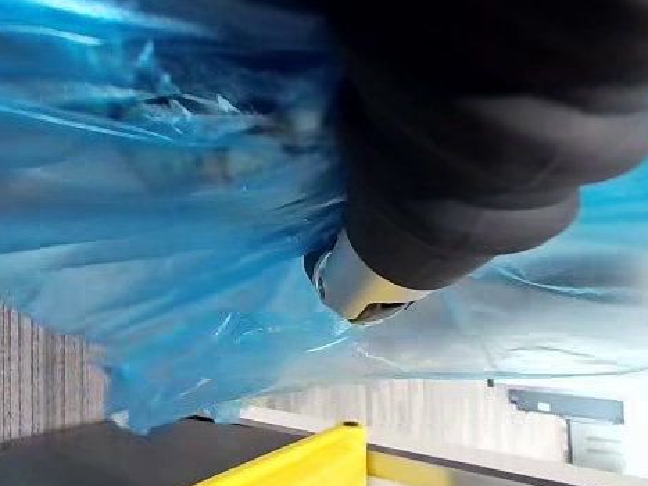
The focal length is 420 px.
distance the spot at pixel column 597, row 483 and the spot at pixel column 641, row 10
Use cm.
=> 53.0 cm
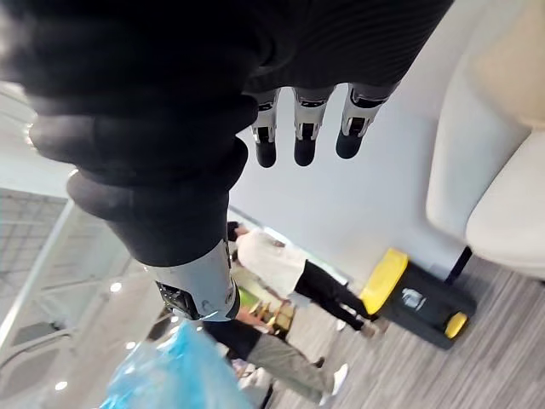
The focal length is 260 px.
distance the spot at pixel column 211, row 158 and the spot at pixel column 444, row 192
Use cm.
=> 117.0 cm
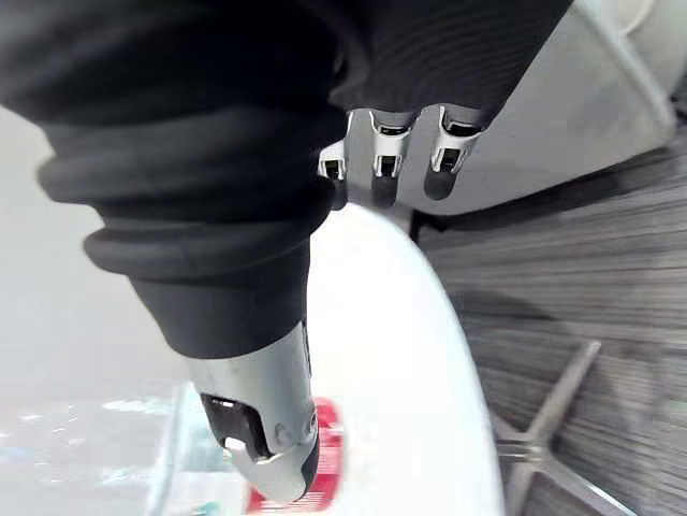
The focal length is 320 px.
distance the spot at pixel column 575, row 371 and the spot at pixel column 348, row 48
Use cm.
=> 75.3 cm
